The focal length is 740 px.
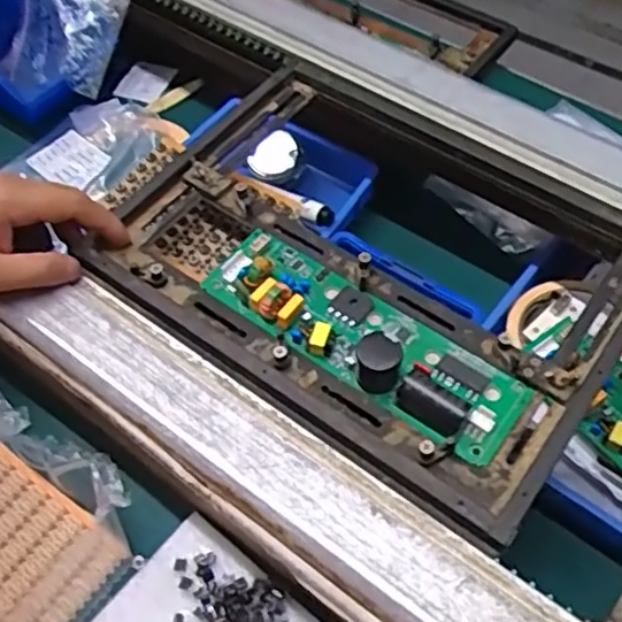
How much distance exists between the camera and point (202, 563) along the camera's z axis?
1.286ft

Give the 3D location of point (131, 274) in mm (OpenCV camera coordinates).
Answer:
(-106, -22, 439)

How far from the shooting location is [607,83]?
1674mm

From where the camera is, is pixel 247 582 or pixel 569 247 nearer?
pixel 247 582

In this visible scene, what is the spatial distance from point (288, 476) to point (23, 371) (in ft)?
0.702

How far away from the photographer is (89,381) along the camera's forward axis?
402 mm

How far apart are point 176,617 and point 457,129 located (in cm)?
34.8

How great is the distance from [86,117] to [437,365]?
1.468ft

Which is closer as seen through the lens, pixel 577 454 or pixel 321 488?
pixel 321 488

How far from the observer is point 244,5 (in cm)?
62.0

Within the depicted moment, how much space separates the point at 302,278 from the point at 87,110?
0.358m

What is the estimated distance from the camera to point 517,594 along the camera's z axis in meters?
0.327

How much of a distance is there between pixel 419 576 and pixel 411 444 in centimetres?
6.8

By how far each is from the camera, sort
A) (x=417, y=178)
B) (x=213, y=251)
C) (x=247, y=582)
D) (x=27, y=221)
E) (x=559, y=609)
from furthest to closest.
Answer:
(x=417, y=178) → (x=213, y=251) → (x=27, y=221) → (x=247, y=582) → (x=559, y=609)

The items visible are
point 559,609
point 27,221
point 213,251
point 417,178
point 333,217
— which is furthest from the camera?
point 417,178

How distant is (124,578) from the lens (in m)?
0.399

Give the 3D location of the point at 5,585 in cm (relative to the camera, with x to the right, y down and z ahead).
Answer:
(-16.2, 14.6, 39.7)

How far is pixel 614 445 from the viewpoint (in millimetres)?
435

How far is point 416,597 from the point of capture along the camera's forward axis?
0.325 m

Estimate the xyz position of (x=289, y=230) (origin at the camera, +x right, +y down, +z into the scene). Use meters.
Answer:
(-0.014, -0.051, 0.470)

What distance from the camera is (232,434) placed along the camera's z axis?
37.5 centimetres

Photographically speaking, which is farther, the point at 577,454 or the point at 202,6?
the point at 202,6

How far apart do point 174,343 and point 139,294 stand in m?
0.046
